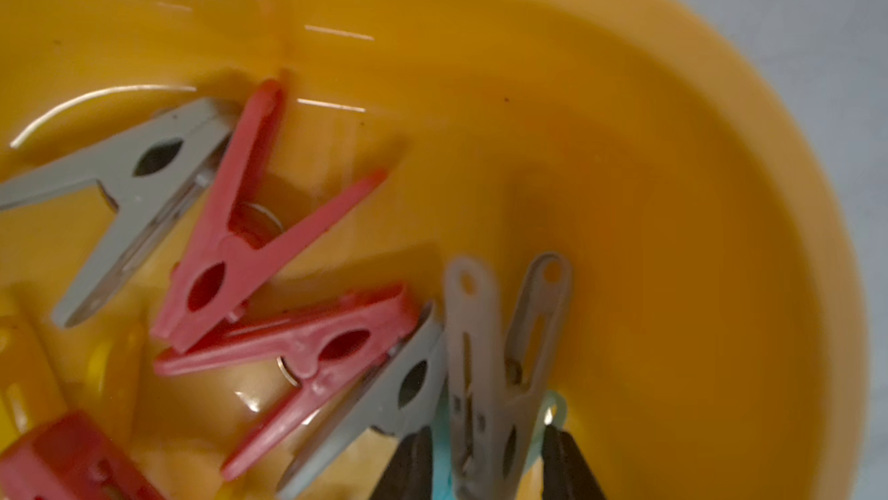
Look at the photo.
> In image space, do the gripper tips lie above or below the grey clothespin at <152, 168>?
The gripper tips appear below the grey clothespin at <152, 168> in the 2D image.
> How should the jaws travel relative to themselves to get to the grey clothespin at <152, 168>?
Estimate: 7.0 cm to the left, 5.2 cm up and 2.2 cm forward.
